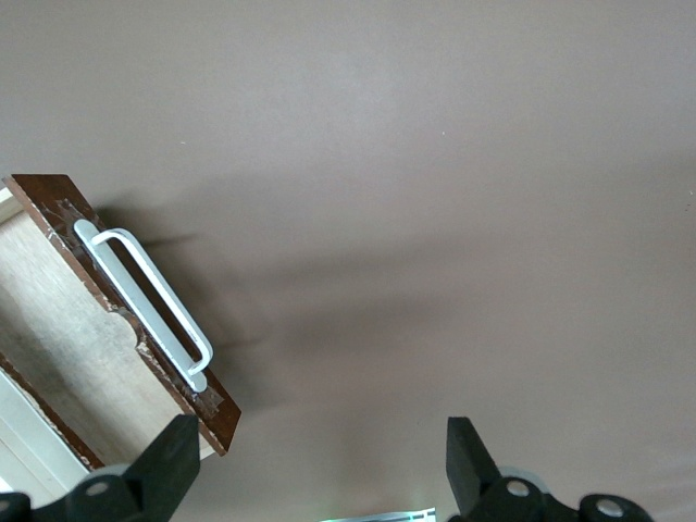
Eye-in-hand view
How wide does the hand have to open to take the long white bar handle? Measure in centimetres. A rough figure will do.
Looks like 4 cm.

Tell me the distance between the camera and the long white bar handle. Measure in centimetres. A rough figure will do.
Depth: 40 cm.

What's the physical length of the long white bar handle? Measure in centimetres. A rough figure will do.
My estimate is 17 cm.

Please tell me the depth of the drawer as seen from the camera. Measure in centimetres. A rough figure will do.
46 cm or so.

